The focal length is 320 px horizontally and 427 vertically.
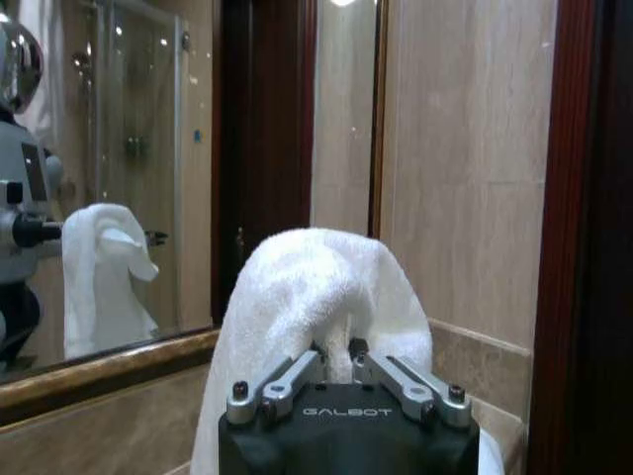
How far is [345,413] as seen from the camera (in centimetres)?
12.6

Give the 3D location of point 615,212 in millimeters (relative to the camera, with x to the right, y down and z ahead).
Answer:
(624, -43, 674)

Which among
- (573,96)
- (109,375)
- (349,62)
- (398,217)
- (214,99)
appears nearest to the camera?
(109,375)

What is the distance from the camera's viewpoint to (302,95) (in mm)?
1217

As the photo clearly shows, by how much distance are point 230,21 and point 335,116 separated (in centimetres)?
89.0

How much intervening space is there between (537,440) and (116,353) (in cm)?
80.5

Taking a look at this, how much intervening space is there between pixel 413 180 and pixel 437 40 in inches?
11.23

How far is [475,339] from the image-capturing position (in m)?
0.774

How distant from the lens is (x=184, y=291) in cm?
192.9

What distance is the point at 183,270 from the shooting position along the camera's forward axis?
6.352ft

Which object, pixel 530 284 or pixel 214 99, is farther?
pixel 214 99

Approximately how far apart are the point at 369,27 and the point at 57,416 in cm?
100.2

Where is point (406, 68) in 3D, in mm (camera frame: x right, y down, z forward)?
(251, -369, 925)

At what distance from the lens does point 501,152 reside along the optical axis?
0.749 m

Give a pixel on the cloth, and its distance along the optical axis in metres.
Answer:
(316, 298), 0.186 metres

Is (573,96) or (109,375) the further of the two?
(573,96)

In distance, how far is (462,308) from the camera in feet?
2.646

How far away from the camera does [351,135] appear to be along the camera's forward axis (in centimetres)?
106.1
